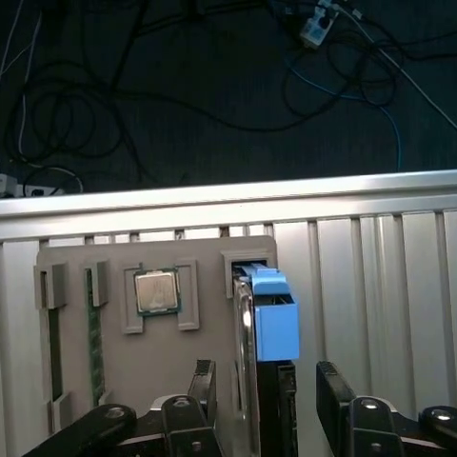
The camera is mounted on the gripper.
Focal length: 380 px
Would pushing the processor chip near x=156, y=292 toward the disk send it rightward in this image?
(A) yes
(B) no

A

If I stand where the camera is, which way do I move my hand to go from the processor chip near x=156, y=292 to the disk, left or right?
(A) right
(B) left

A

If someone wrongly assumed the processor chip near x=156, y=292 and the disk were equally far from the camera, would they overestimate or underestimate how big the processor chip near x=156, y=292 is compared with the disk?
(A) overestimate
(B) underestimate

B

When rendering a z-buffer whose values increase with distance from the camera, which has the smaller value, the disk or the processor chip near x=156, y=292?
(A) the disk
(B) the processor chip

A

